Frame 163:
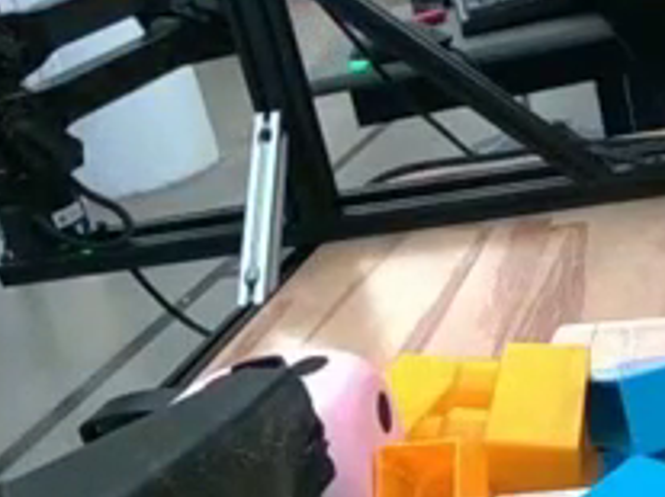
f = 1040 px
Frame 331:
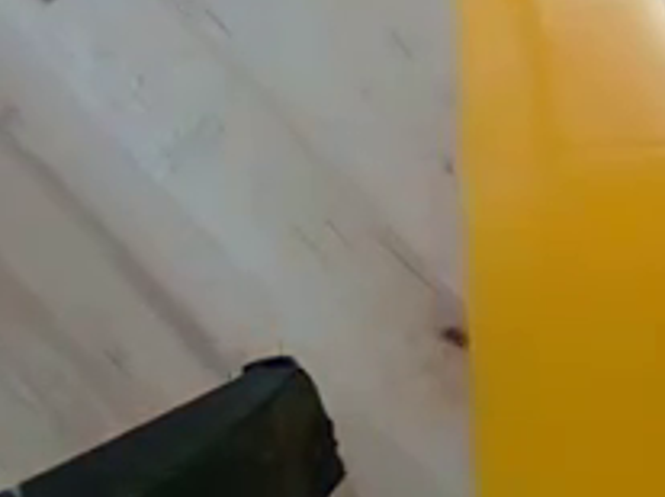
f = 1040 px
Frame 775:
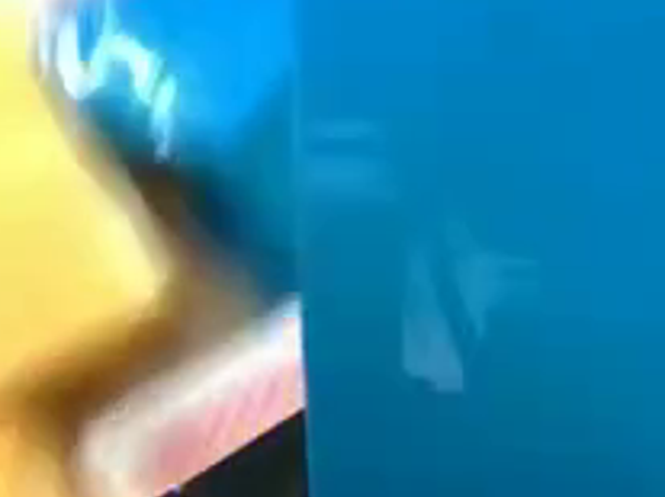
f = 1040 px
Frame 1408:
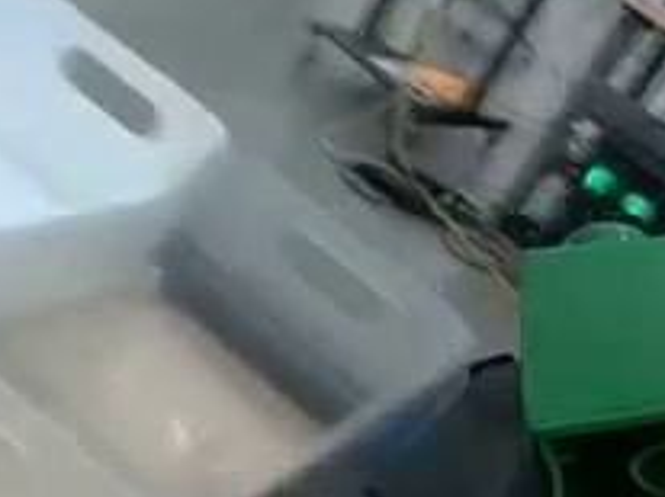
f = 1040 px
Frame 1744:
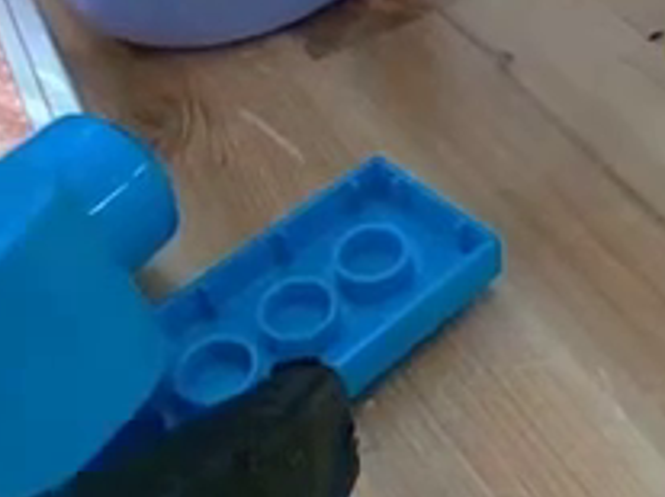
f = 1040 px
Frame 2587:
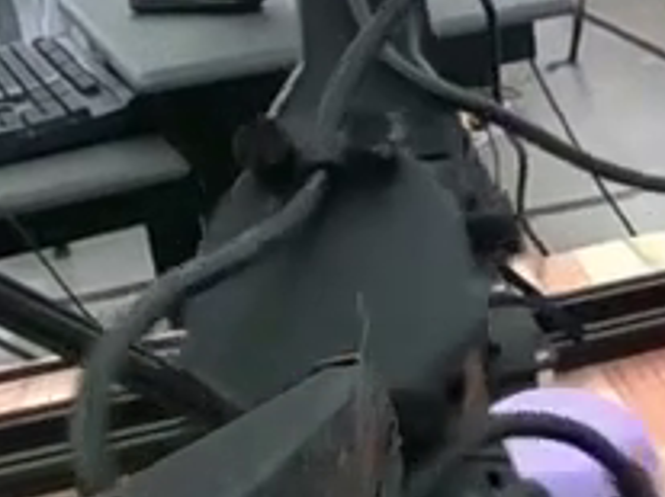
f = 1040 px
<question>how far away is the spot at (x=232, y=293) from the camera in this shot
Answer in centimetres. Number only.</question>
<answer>23.3</answer>
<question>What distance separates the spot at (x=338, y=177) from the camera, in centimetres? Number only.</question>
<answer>24.2</answer>
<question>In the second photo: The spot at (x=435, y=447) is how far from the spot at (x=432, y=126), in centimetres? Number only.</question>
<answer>4.0</answer>
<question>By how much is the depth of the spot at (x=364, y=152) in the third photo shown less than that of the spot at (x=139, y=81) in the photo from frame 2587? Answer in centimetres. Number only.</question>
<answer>94.8</answer>
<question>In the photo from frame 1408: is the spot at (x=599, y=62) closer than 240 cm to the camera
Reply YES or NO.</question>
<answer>NO</answer>
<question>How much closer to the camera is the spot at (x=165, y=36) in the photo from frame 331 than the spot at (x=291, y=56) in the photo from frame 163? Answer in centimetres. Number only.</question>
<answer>69.8</answer>
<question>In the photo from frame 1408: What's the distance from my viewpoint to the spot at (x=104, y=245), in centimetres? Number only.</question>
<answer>45.5</answer>
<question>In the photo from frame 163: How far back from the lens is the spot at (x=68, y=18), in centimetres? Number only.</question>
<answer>102.9</answer>
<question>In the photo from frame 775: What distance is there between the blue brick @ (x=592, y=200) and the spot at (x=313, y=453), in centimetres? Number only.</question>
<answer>2.5</answer>
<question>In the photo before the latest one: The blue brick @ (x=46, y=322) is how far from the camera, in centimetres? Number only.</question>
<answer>14.7</answer>
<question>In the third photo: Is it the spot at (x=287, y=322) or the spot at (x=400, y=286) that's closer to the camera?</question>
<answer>spot at (x=400, y=286)</answer>
